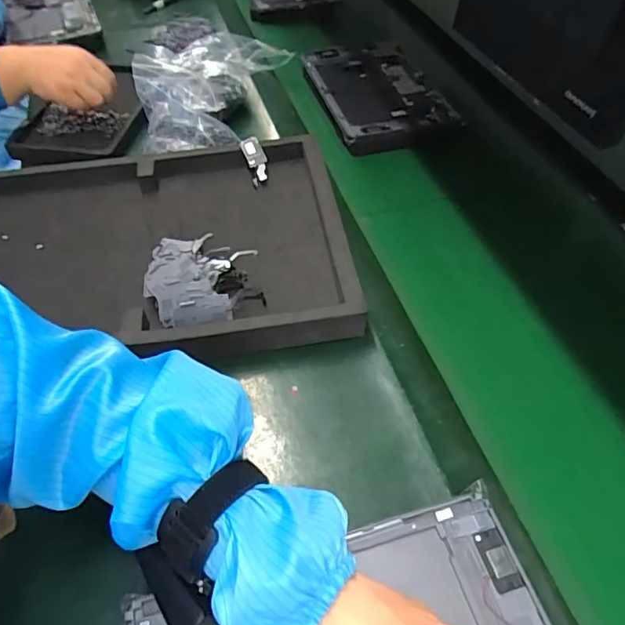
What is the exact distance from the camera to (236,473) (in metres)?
0.30

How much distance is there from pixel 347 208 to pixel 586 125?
348 mm

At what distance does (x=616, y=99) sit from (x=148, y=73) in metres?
0.59

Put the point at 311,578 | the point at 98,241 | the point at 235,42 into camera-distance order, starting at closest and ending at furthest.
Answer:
the point at 311,578, the point at 98,241, the point at 235,42

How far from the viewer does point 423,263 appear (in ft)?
1.81

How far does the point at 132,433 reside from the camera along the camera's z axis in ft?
0.92

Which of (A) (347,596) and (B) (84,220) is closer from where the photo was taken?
(A) (347,596)

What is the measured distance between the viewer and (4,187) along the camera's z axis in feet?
1.97

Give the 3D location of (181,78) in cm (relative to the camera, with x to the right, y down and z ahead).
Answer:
(-17.0, -30.4, 64.6)

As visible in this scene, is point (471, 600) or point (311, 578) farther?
point (471, 600)

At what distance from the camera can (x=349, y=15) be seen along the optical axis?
98.5cm

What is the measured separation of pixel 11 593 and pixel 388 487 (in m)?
0.28

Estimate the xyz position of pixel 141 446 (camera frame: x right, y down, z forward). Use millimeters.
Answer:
(-94, 73, 279)

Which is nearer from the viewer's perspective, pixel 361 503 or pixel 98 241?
pixel 361 503

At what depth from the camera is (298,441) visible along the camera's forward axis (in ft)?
1.41

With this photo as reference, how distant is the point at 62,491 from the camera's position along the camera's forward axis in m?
0.30

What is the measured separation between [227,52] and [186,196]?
1.129ft

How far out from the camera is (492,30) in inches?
28.63

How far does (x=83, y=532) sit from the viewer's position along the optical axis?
0.39m

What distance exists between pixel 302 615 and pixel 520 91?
2.450ft

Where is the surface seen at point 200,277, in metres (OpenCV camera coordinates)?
(-0.108, -0.034, 0.484)

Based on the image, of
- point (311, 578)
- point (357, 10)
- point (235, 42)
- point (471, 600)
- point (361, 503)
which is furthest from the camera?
point (357, 10)

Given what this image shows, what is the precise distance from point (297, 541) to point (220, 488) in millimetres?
56
